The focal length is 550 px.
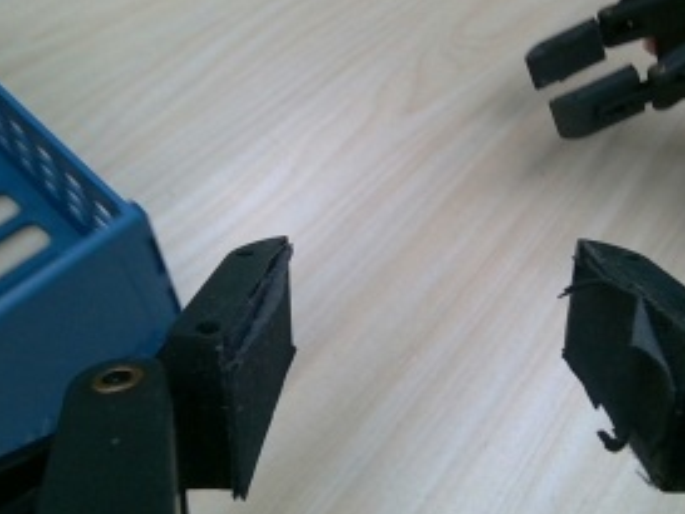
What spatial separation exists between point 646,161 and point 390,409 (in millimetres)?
228

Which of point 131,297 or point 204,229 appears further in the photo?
point 204,229

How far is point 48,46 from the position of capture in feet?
1.075

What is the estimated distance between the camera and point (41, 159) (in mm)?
221

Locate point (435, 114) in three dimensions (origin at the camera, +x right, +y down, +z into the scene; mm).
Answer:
(57, -87, 329)

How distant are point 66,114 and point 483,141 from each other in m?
0.233

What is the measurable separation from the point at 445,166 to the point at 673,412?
0.251m

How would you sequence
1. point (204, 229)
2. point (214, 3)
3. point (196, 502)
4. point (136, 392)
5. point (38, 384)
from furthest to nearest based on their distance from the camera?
point (214, 3) > point (204, 229) > point (196, 502) > point (38, 384) > point (136, 392)

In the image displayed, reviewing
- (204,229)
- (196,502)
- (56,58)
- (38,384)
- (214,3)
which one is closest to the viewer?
(38,384)

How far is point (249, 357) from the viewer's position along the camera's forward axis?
0.260 feet

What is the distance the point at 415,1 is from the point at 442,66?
66 mm

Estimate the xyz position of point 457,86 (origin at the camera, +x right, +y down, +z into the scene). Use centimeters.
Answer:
(7.4, -10.9, 34.2)

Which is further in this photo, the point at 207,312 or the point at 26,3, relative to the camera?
the point at 26,3

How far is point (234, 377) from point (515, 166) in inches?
10.83

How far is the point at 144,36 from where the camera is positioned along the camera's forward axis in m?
0.339

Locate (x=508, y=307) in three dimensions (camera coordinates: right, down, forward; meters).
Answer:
(0.083, 0.025, 0.265)

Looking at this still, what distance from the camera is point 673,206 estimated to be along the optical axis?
30.8 centimetres

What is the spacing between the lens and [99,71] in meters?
0.321

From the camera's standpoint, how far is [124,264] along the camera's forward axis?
0.178 m

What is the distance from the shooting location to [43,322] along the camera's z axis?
0.541 feet

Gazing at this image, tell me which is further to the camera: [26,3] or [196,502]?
[26,3]

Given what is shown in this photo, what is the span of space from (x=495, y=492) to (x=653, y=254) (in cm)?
16.3

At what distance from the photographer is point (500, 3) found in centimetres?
39.0
